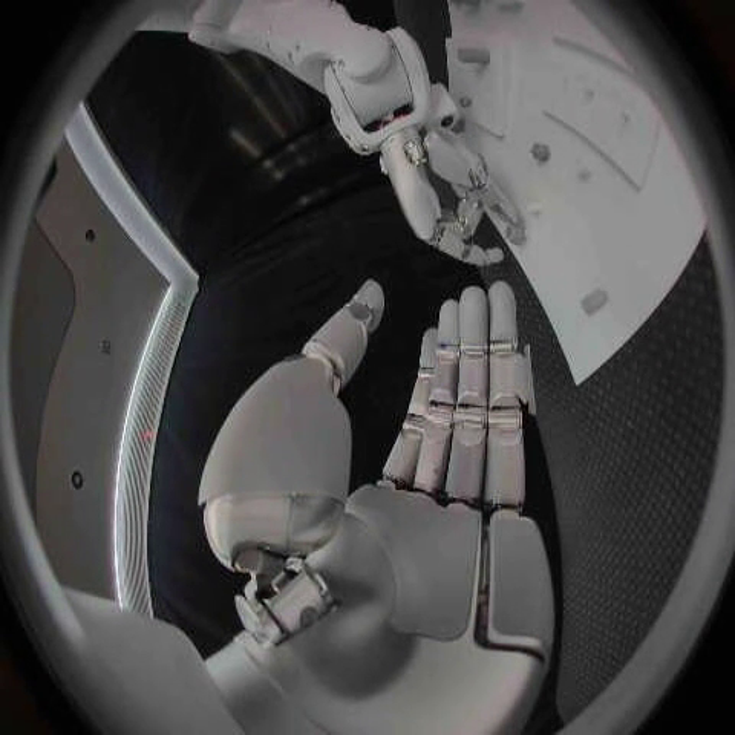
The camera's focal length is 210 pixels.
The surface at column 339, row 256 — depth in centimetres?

107.4

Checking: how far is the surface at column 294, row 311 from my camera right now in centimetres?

98.2

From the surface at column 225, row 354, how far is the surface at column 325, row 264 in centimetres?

69.2

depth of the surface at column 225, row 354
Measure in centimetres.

100.3

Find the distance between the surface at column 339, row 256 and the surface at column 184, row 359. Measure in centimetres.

121.5

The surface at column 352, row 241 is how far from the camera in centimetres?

110.2

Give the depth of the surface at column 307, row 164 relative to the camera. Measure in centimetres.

110.4

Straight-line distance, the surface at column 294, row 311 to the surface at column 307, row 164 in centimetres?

87.2

